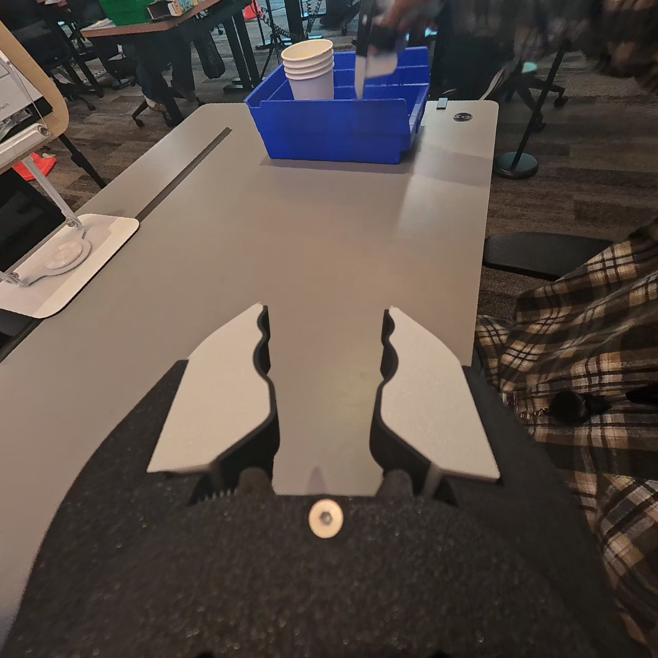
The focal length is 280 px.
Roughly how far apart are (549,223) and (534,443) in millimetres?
1748

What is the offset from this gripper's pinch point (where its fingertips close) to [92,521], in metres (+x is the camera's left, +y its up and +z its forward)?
(0.043, -0.046, -0.092)

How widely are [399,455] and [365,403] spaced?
219 millimetres

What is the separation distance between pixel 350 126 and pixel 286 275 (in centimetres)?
28.9

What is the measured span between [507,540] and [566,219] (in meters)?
1.833

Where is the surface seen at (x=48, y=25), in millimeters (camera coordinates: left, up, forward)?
(2781, 3009, 2737)

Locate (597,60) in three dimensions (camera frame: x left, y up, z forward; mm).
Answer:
(-353, 353, 363)

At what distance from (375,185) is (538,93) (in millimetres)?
2568

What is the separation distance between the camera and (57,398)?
0.333 meters

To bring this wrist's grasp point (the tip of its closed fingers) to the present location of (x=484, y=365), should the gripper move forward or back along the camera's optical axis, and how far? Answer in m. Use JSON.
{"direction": "forward", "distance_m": 0.278}

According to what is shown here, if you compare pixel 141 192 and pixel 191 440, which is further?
pixel 141 192

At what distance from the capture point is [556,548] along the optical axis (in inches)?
1.95

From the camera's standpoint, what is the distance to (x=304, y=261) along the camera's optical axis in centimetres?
40.1

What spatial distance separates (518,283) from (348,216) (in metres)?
1.080

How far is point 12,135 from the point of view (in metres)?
0.362

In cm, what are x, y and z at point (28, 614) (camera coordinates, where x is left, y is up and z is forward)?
(4.5, -4.3, 4.1)

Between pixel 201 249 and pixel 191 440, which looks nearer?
pixel 191 440

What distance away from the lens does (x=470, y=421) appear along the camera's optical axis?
72mm

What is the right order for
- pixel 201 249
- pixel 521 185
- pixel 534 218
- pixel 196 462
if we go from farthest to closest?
pixel 521 185, pixel 534 218, pixel 201 249, pixel 196 462

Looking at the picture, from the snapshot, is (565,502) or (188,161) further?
(188,161)

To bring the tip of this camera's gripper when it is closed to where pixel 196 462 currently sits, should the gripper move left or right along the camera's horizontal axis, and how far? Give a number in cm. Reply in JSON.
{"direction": "left", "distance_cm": 2.9}

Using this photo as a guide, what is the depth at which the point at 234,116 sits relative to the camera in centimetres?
71.0

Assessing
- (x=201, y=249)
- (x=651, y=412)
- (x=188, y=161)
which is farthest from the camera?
(x=188, y=161)

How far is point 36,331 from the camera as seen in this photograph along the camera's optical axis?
39.6 centimetres

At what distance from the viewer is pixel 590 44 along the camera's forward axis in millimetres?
345

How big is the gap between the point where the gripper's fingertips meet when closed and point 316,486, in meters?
0.185

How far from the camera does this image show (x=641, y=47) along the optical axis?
321mm
